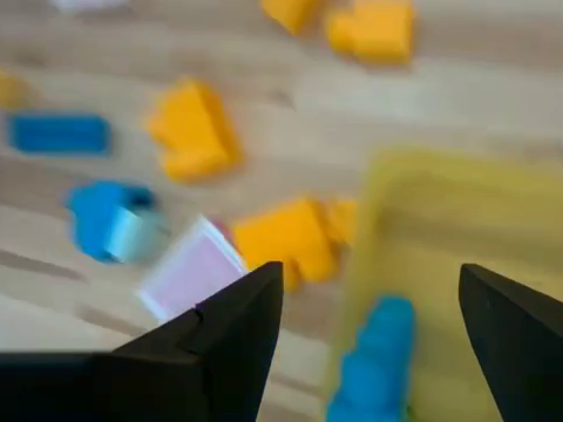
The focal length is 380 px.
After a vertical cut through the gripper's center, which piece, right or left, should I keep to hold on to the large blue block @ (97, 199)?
left

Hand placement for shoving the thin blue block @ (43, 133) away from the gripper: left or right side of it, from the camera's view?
right

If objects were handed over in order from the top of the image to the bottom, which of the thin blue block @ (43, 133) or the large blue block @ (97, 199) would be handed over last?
the large blue block

